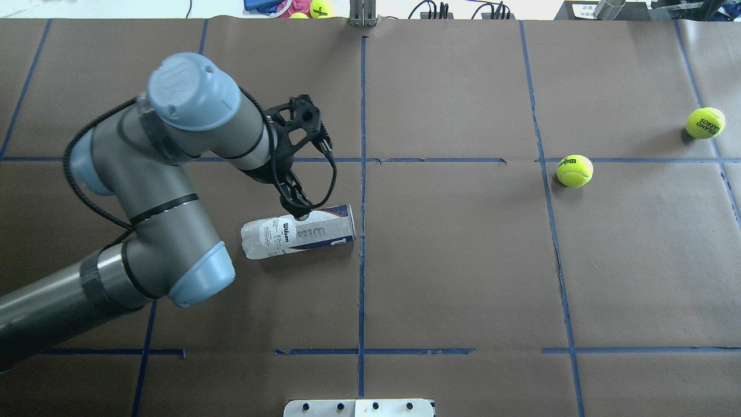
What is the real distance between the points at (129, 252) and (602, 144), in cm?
93.5
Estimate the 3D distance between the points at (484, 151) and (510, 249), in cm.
22.7
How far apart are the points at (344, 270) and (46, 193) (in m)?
0.655
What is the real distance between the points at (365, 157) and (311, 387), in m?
0.478
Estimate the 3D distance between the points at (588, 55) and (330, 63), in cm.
63.5
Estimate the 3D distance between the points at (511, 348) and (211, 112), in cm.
65.8
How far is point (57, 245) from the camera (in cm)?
82.2
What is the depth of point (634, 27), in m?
1.034
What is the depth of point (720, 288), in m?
0.801
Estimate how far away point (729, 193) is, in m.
0.878
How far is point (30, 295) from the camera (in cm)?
42.8
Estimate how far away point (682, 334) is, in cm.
77.3
